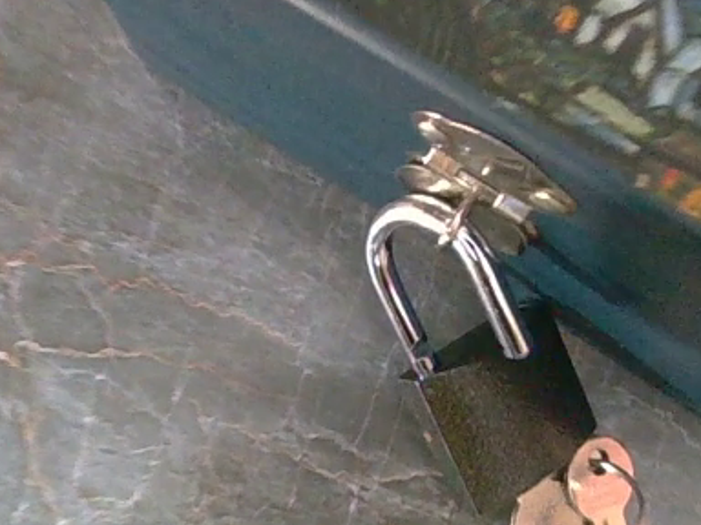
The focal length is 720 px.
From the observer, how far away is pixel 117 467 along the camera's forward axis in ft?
0.47

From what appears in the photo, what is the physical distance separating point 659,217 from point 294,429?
0.291 feet

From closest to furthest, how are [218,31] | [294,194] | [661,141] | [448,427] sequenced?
[661,141] < [218,31] < [448,427] < [294,194]

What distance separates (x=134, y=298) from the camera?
0.486 feet

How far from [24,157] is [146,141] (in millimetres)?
27

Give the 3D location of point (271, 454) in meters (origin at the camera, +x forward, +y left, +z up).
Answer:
(0.142, 0.016, -0.039)

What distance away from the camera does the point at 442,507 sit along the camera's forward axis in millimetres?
141

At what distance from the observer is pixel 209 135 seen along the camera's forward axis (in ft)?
0.51

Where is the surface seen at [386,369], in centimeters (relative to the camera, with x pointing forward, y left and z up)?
(14.6, -0.7, -2.2)

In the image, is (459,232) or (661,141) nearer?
(661,141)

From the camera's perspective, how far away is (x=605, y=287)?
108mm

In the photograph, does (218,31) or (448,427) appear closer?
(218,31)

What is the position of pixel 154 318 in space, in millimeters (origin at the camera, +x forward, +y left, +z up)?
(147, 41, -12)

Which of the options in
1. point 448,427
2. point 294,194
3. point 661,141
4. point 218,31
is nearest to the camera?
point 661,141

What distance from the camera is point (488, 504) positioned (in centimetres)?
12.8

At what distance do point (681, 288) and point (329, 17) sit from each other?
5.5 centimetres

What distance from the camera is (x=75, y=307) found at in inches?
5.82

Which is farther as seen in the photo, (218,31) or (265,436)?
(265,436)

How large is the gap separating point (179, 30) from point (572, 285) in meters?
0.08

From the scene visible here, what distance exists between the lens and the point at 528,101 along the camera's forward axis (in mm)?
77

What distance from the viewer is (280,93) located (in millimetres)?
117

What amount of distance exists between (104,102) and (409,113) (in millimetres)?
91
